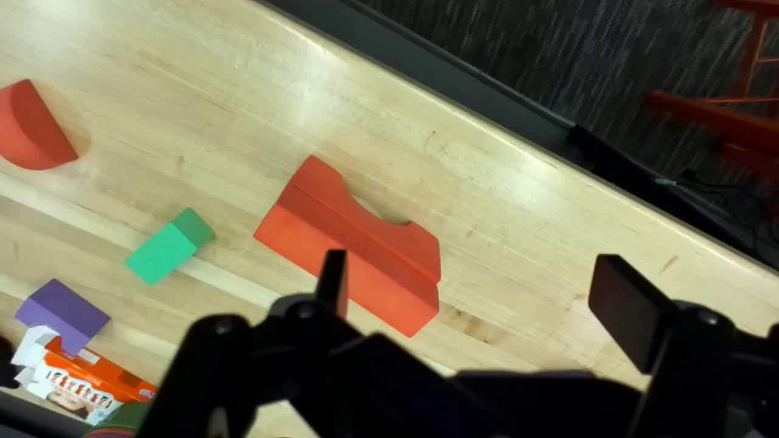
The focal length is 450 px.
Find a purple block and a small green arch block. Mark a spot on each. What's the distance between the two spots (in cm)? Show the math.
Purple block: pixel (64, 313), depth: about 48.5 cm
Small green arch block: pixel (163, 252), depth: about 43.0 cm
Difference across the image: about 15.2 cm
Depth difference = 48.5 - 43.0 = 5.5 cm
Total distance = sqrt(difference across the image^2 + depth difference^2) = sqrt(15.2^2 + 5.5^2) = 16.2 cm
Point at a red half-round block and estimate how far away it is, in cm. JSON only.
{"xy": [33, 130], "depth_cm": 39.5}
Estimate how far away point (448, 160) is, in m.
0.41
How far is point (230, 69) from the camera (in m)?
0.39
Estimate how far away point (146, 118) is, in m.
0.41
